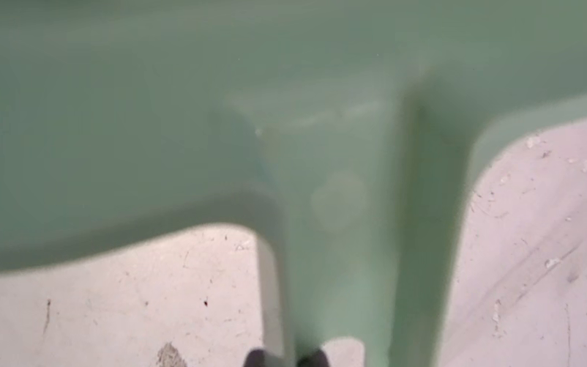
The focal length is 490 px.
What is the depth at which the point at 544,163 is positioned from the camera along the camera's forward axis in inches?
8.24

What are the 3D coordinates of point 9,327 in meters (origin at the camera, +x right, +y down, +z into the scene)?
(-0.098, 0.045, 0.180)

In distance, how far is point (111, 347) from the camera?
0.641 ft

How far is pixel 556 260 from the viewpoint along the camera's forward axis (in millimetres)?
238

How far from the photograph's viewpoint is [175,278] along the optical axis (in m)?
0.188

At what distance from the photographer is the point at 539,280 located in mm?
242

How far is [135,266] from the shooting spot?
0.182 meters

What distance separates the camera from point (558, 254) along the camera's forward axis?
0.779 feet

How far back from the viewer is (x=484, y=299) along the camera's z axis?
0.780 feet

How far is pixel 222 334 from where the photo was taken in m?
0.206
